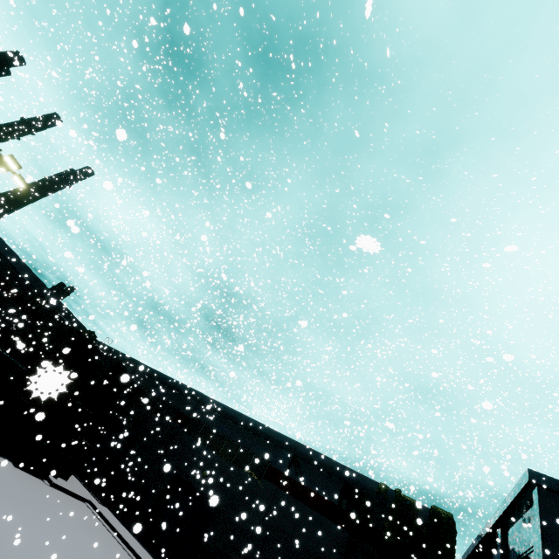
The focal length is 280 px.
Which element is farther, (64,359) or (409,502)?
(64,359)

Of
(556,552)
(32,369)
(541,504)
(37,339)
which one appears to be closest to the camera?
(556,552)

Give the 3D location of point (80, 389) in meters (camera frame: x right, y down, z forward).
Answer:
(-14.49, 8.05, 20.38)

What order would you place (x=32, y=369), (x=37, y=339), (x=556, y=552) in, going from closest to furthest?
(x=556, y=552) < (x=32, y=369) < (x=37, y=339)

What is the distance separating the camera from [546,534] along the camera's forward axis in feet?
52.4

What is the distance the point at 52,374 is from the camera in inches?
52.7

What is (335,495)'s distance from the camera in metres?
13.3

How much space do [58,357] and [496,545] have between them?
4361 cm

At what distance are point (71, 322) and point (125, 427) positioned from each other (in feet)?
58.0

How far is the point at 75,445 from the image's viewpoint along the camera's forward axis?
20031 mm

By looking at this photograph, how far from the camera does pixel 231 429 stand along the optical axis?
25.3 meters

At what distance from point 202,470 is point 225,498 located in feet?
10.3

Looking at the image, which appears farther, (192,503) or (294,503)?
(192,503)

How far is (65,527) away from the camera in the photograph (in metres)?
14.6

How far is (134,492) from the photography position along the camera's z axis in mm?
23062

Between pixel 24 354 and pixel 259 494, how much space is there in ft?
73.2

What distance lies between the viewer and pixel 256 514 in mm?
19828

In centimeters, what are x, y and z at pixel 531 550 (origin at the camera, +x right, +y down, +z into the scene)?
(1658, 1784, 1839)

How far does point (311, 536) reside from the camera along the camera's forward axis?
18359 millimetres

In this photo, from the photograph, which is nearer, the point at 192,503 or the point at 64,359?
the point at 192,503

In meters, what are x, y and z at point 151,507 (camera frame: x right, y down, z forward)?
(-9.99, 17.84, 21.83)

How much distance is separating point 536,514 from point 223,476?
21.0 metres

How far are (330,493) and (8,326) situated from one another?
125 feet
